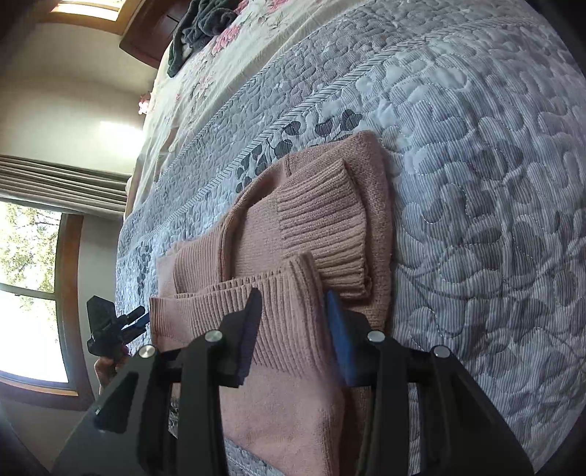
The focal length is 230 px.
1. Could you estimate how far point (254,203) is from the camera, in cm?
About 23.1 cm.
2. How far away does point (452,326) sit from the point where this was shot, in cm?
About 9.5 cm.
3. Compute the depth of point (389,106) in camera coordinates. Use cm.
About 14.0 cm.
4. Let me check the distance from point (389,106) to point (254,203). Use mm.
About 160 mm.
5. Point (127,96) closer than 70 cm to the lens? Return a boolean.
False
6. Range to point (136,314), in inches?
About 13.4 in.
